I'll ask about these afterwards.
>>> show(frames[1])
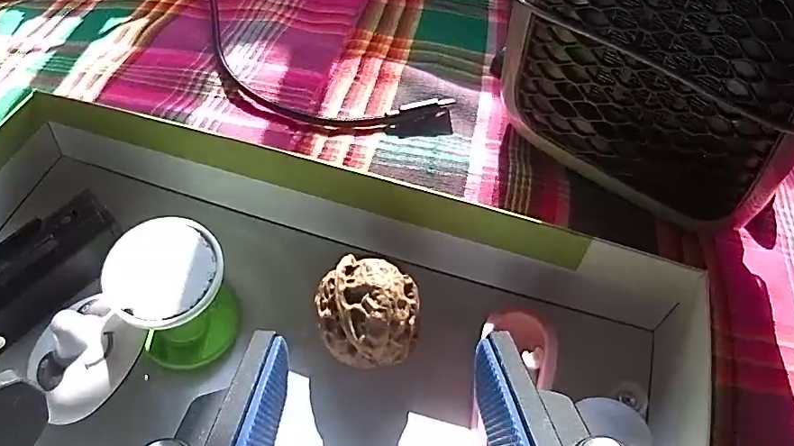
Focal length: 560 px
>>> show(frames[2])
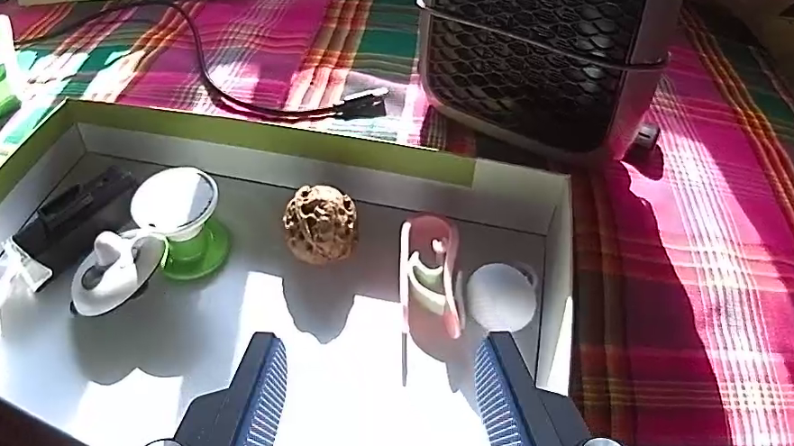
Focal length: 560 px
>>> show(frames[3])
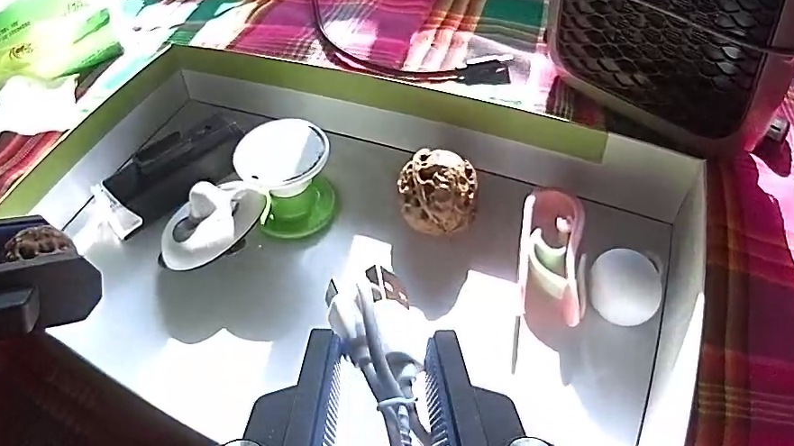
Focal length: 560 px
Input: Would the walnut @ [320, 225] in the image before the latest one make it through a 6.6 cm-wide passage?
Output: yes
